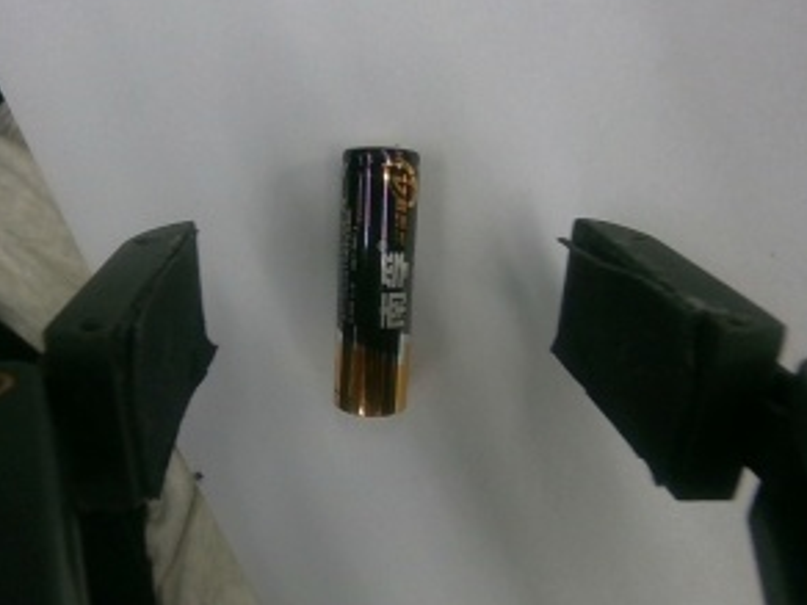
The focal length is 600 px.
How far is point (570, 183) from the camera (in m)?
0.12
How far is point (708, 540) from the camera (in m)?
0.12
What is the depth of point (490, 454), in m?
0.12
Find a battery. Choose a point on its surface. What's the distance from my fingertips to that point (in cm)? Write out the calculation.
Where the fingertips would meet: pixel (386, 311), depth ~ 11.2 cm
Battery: pixel (377, 200), depth ~ 10.6 cm
Forward = object depth - fingertip depth = 10.6 - 11.2 = -0.6 cm
Right of the fingertips ~ -0.2 cm
Down from the fingertips ~ -2.0 cm
Total distance = sqrt(forward**2 + right**2 + down**2) = sqrt((-0.6)**2 + (-0.2)**2 + (-2.0)**2) = 2.1 cm
